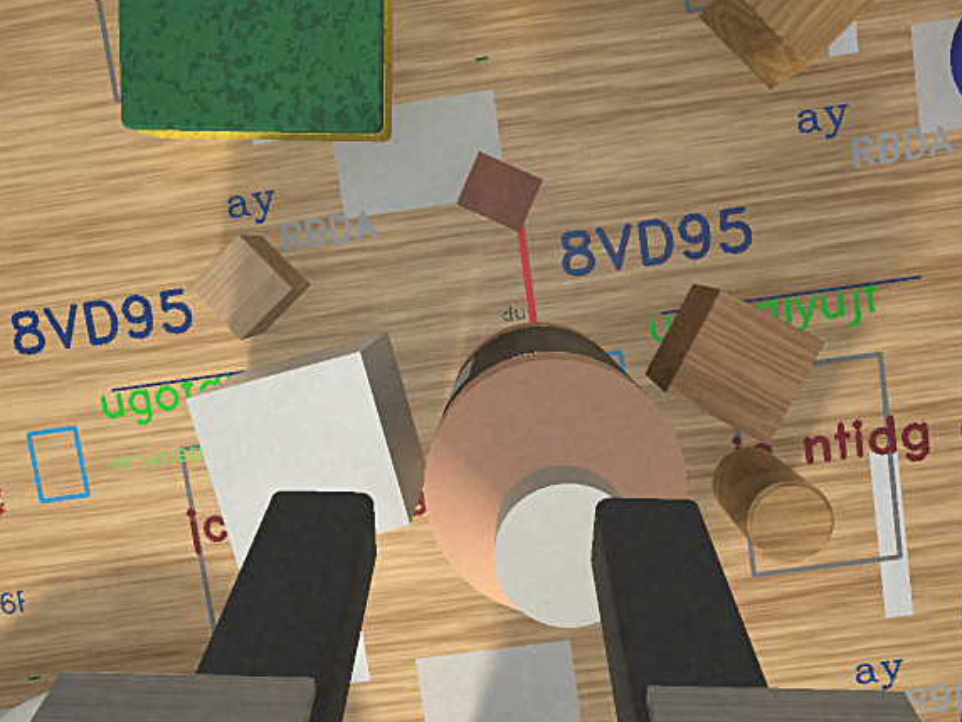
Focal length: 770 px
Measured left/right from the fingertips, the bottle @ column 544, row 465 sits 1.2cm right.
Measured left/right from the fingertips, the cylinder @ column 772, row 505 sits 9.2cm right.
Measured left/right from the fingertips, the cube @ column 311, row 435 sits 5.5cm left.
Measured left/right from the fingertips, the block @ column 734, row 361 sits 8.0cm right.
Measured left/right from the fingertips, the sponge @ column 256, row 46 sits 7.9cm left.
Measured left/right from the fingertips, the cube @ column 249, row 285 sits 8.4cm left.
